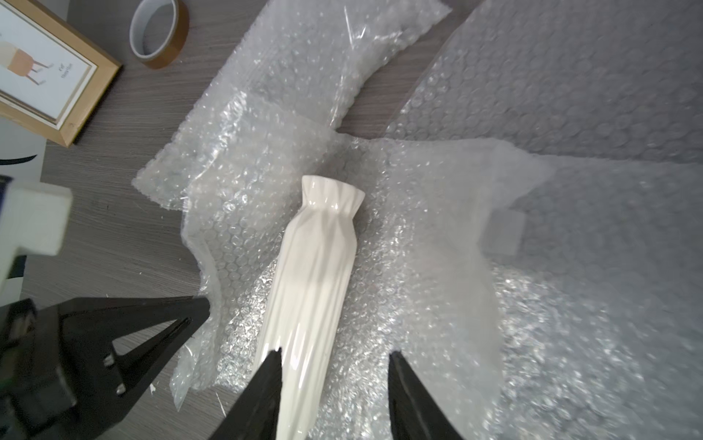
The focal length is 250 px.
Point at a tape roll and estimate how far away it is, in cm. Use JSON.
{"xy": [159, 58], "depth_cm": 30.4}
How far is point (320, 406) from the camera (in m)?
0.212
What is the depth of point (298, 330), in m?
0.172
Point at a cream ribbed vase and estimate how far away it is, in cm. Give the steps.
Position in the image: (318, 246)
Opposite edges: (267, 300), (339, 317)
Size in pixels = √((339 - 267)² + (317 - 300)²) = 74 px
True size ≈ 5.3 cm
Distance from the camera = focal length × true size / size in pixels = 250 × 5.3 / 74 = 17.9 cm
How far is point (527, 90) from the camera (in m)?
0.176
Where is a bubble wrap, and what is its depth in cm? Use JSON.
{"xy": [313, 46], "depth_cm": 16.0}
